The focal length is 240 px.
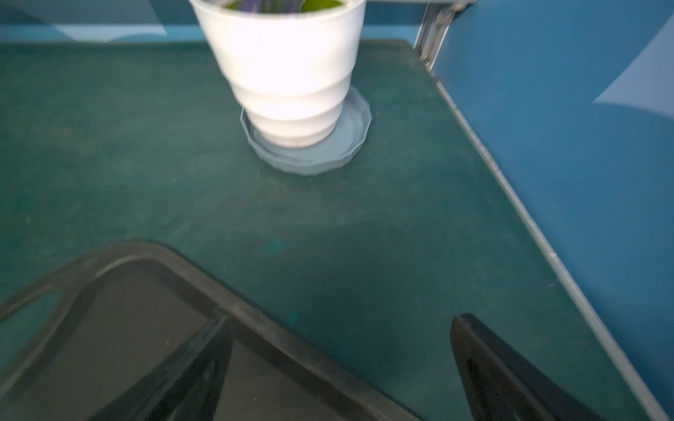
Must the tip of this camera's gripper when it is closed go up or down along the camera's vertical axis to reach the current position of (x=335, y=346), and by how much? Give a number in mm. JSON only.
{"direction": "down", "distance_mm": 42}

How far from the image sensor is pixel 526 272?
21.2 centimetres

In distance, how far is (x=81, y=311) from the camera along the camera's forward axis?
163 millimetres

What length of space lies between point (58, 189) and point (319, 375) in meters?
0.27

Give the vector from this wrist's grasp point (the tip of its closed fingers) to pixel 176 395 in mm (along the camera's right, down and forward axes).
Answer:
(-48, 2, -26)

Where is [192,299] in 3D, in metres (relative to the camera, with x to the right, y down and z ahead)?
(-0.106, 0.064, 0.174)

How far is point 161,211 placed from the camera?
20.7cm

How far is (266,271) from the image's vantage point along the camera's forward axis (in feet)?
0.62

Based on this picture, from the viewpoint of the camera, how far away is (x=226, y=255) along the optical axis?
193mm

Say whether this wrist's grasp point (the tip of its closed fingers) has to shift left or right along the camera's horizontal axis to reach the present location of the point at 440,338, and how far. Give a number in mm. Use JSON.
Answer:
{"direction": "right", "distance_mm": 77}

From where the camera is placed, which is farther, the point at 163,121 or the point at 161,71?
the point at 161,71

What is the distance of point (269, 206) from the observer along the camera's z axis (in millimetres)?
220

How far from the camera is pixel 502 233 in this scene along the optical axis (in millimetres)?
231

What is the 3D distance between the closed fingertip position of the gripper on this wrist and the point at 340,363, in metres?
0.08

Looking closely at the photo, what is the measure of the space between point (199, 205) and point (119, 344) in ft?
0.35

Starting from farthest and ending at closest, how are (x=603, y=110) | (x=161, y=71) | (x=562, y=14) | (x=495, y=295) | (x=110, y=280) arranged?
(x=161, y=71) > (x=562, y=14) > (x=603, y=110) > (x=495, y=295) > (x=110, y=280)

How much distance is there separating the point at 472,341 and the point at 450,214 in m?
0.17

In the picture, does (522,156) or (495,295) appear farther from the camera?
(522,156)

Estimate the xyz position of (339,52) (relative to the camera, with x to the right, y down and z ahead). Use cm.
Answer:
(0.3, -11.0, 18.2)

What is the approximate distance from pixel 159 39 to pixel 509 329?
0.54 m

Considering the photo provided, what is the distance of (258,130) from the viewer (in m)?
0.25

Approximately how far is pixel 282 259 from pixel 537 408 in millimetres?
168

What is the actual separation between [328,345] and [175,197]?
0.589 feet

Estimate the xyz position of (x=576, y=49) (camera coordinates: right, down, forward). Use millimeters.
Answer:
(246, -149, 240)

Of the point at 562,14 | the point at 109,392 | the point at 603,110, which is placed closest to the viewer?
the point at 109,392

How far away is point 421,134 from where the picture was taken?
0.966 feet
